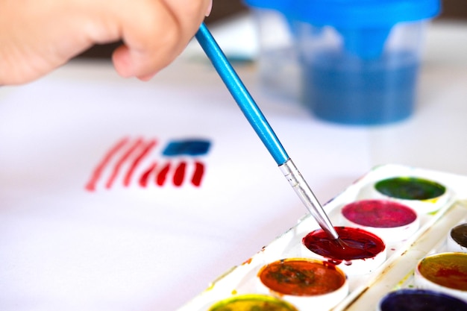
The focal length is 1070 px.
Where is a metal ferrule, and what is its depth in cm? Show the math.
Pixel: (307, 197)
Edge pixels: (284, 162), (336, 238)
Size in the image = √((336 - 284)² + (238 - 162)²) = 92 px
True size ≈ 2.8 cm
Depth = focal length · true size / size in the image = 1070 · 2.8 / 92 = 32.6 cm
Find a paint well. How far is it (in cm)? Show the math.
Pixel: (301, 277)
Edge pixels: (258, 275), (345, 279)
Size in the image = √((345 - 258)² + (279 - 275)²) = 87 px
True size ≈ 2.5 cm
Depth = focal length · true size / size in the image = 1070 · 2.5 / 87 = 30.7 cm
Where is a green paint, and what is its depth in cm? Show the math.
Pixel: (410, 188)
Edge pixels: (374, 186), (445, 191)
Size in the image = √((445 - 374)² + (191 - 186)²) = 71 px
True size ≈ 2.4 cm
Depth = focal length · true size / size in the image = 1070 · 2.4 / 71 = 36.2 cm
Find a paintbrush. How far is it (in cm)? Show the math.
Pixel: (263, 127)
Edge pixels: (199, 27), (333, 238)
Size in the image = √((333 - 199)² + (238 - 27)²) = 250 px
True size ≈ 7.8 cm
Depth = focal length · true size / size in the image = 1070 · 7.8 / 250 = 33.4 cm
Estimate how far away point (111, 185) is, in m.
0.401
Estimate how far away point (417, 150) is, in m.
0.426
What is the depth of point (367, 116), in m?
0.461
